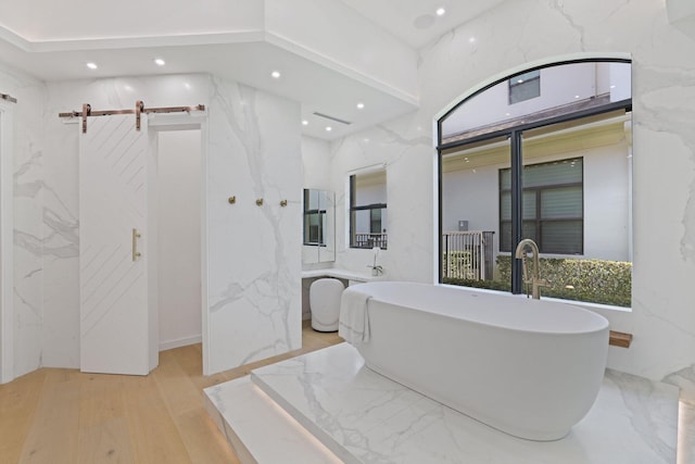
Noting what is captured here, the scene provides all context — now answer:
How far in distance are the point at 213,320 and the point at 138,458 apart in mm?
1147

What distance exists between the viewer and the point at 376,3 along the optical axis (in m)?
2.91

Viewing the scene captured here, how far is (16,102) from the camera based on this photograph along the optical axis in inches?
107

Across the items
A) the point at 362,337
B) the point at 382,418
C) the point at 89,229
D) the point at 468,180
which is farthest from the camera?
the point at 468,180

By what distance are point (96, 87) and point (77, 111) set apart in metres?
0.28

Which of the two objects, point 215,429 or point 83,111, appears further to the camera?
point 83,111

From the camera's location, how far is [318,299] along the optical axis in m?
3.93

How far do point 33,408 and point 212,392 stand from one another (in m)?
1.29

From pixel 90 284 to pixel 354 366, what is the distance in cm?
245

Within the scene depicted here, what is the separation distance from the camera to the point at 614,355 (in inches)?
89.4

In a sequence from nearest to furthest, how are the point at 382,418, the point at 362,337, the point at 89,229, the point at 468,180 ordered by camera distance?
1. the point at 382,418
2. the point at 362,337
3. the point at 89,229
4. the point at 468,180

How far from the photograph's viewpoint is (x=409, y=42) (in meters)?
3.44

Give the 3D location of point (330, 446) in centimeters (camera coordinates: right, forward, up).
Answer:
(-9, 162, -111)

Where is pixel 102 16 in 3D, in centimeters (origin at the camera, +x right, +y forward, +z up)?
(-188, 239, 165)

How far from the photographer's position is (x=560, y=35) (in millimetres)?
2514

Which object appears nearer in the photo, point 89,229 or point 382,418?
point 382,418

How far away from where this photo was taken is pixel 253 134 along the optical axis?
3.04m

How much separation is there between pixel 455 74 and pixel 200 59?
7.95 feet

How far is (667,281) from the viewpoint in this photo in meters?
2.04

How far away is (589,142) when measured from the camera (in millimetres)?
2605

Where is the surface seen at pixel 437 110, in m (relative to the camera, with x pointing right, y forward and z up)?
(0.97, 3.37, 1.31)

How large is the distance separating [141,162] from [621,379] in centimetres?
413

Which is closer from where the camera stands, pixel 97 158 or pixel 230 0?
pixel 230 0
